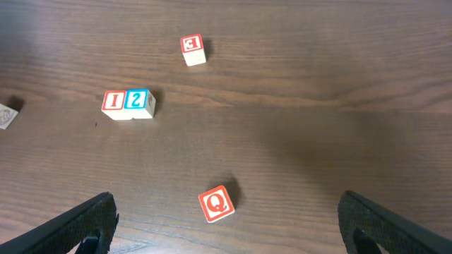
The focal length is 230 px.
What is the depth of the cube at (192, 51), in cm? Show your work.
Actual size ≈ 4.1 cm
Opposite edges: (189, 35), (196, 64)
Size in the image = √((196 - 189)² + (64 - 35)²) = 30 px
Distance from the camera = focal length · actual size / size in the image = 230 · 4.1 / 30 = 31.4 cm
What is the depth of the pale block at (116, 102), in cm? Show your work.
Actual size ≈ 3.9 cm
Opposite edges: (116, 90), (116, 119)
Size in the image = 119 - 90 = 29 px
Distance from the camera = focal length · actual size / size in the image = 230 · 3.9 / 29 = 30.9 cm
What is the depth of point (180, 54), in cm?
35.9
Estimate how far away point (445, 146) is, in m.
0.270
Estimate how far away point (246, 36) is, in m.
0.361
